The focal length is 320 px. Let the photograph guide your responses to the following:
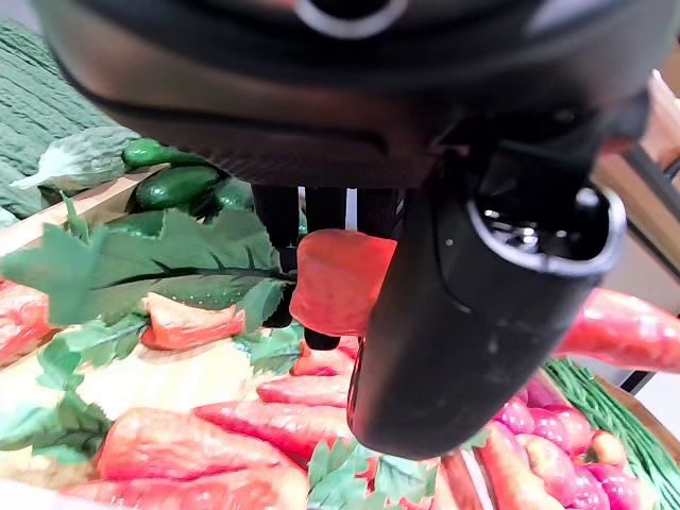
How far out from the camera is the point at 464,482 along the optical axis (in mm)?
269

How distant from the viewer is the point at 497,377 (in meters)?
0.063

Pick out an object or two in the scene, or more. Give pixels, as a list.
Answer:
- orange carrot [338, 278]

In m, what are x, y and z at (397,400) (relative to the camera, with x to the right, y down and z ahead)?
(0.009, 0.030, 0.074)

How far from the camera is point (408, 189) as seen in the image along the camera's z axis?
8.6cm

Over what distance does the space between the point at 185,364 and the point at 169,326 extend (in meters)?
0.031

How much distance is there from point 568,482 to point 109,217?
520 mm

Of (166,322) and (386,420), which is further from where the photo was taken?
(166,322)

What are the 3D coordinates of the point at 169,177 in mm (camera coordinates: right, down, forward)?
(-210, -102, 360)

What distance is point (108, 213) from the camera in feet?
0.990

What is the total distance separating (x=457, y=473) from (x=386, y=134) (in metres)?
0.309

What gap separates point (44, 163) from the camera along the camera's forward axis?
0.282 metres

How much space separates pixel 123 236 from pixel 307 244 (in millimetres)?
49

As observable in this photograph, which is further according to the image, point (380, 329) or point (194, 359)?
point (194, 359)

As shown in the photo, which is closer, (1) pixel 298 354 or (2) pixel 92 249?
(2) pixel 92 249

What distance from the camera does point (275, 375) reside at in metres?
0.272

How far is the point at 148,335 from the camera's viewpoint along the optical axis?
23.9 centimetres

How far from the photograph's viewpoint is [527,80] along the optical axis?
0.144ft
